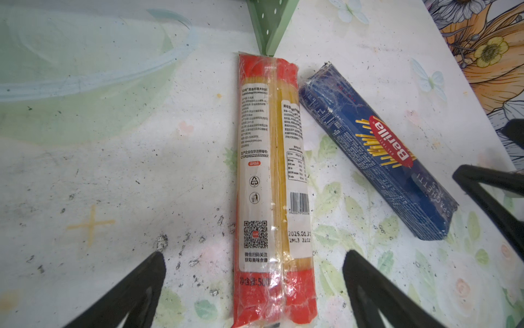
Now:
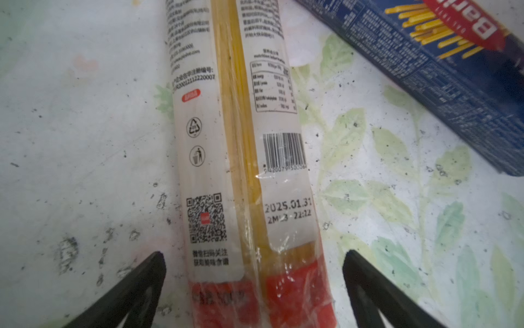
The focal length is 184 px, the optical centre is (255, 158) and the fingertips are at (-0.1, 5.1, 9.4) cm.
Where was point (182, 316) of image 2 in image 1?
[224, 298]
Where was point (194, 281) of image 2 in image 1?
[243, 271]
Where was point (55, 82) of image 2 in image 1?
[168, 135]
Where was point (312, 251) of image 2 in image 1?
[309, 263]
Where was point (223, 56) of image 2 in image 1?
[273, 145]
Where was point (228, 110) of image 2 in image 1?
[273, 176]
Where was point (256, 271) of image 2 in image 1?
[281, 268]
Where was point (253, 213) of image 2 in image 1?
[282, 235]
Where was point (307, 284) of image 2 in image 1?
[306, 281]
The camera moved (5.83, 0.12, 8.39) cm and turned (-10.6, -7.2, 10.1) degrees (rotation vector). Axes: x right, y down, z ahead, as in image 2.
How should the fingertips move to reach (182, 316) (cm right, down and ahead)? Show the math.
Match in image 1: (224, 298)
Lens distortion: small
Corrected for the turn = (224, 298) rotated by (10.6, 7.2, -10.1) degrees = (269, 251)
Parallax in x = 269 - 182 = 87 px
Pixels from centre = 269 - 255 = 14 px
Depth = (focal length * move right - pixels from centre * move ahead) / parallax = (184 * 5.83 - 14 * 8.39) / 87 = (1072.72 - 117.46) / 87 = 955.26 / 87 = 11.0 cm
Right of the camera ≈ -4.3 cm
Down from the camera ≈ 8.9 cm
Offset = (right, down, depth) - fingertips = (-4.3, 8.9, 11.0) - (-0.1, 5.1, 9.4) = (-4.2, 3.8, 1.6) cm
Between the fingers? no
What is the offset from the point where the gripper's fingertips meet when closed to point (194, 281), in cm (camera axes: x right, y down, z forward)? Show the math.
Match in image 1: (243, 271)
Lens distortion: small
Corrected for the turn = (243, 271) rotated by (10.6, 7.2, -10.1) degrees = (282, 227)
Parallax in x = 282 - 194 = 88 px
Pixels from centre = 282 - 255 = 27 px
Depth = (focal length * move right - pixels from centre * move ahead) / parallax = (184 * 5.83 - 27 * 8.39) / 88 = (1072.72 - 226.53) / 88 = 846.19 / 88 = 9.6 cm
Right of the camera ≈ -3.2 cm
Down from the camera ≈ 6.0 cm
Offset = (right, down, depth) - fingertips = (-3.2, 6.0, 9.6) - (-0.1, 5.1, 9.4) = (-3.1, 0.9, 0.2) cm
Between the fingers? maybe
